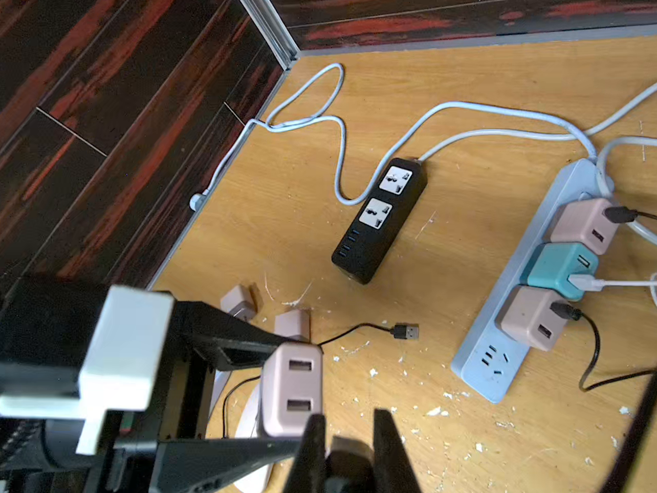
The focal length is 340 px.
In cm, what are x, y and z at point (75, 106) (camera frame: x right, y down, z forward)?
(-40.5, -21.1, 55.7)

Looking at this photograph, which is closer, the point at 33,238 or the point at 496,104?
the point at 496,104

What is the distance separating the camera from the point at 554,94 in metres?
0.409

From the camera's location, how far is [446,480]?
30.8 centimetres

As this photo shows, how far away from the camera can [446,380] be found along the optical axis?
340mm

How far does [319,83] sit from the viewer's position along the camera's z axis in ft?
2.180

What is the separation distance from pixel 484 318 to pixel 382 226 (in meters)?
0.156

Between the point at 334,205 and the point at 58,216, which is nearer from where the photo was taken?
the point at 334,205

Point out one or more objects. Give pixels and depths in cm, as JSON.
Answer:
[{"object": "black USB plug", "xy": [343, 468], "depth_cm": 7.7}]

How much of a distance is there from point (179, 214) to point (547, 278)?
2.242ft

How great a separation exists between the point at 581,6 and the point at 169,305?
22.59 inches

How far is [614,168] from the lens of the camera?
0.343m

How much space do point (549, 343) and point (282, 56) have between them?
0.765 m

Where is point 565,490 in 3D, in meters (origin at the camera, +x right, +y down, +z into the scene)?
(0.185, 0.177, 0.267)

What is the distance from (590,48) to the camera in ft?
1.350

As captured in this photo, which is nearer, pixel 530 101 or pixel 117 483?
pixel 117 483

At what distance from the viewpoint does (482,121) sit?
1.456 ft

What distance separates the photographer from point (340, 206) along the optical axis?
504 mm
